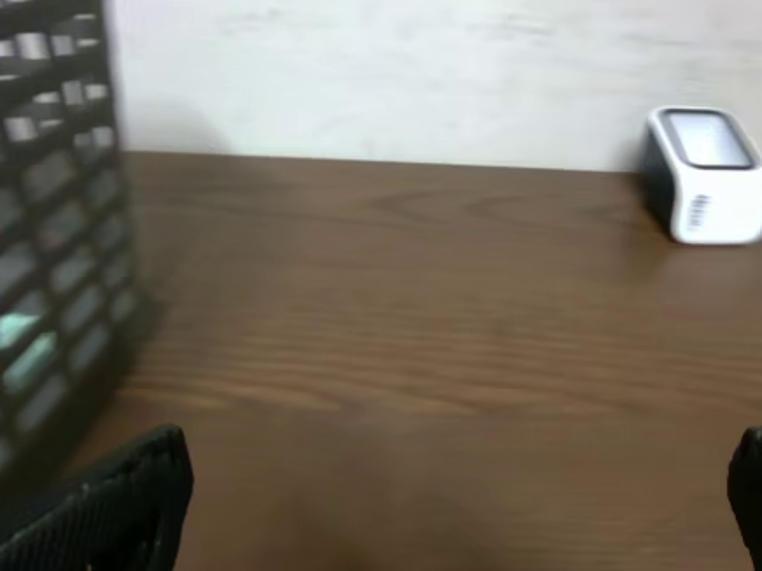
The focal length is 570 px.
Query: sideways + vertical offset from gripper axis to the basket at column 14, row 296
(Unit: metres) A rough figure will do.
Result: 0.17 m to the left and 0.04 m down
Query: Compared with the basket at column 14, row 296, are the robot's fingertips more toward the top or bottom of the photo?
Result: bottom
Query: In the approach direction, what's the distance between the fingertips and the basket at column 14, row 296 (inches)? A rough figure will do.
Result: 4 in
